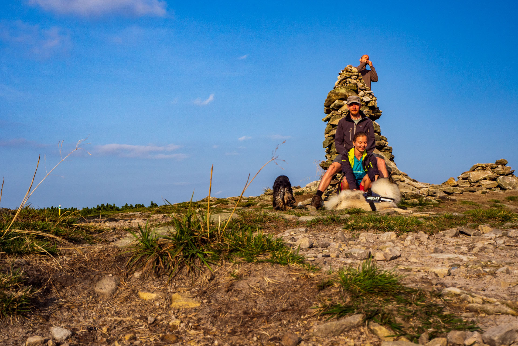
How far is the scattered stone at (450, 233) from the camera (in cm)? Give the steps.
Opposite edges: (441, 233), (459, 231)
True size ≈ 26.3 cm
Size in pixels = sqrt((459 - 441)^2 + (233 - 231)^2) = 18 px
Focal length ≈ 350 px
Distance from the camera = focal length * true size / size in pixels = 350 * 26.3 / 18 = 511.4 cm
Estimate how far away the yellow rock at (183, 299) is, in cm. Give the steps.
Opposite edges: (171, 302), (200, 302)
True size ≈ 25.0 cm
Size in pixels = 200 - 171 = 29 px
Distance from the camera = focal length * true size / size in pixels = 350 * 25.0 / 29 = 301.7 cm
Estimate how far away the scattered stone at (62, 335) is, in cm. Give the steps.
Opposite edges: (51, 333), (71, 333)
True size ≈ 15.8 cm
Size in pixels = 71 - 51 = 20 px
Distance from the camera = focal length * true size / size in pixels = 350 * 15.8 / 20 = 276.5 cm
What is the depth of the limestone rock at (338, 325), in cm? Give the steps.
Opposite edges: (312, 333), (364, 318)
True size ≈ 38.8 cm
Size in pixels = sqrt((364 - 312)^2 + (333 - 318)^2) = 54 px
Distance from the camera = focal length * true size / size in pixels = 350 * 38.8 / 54 = 251.5 cm
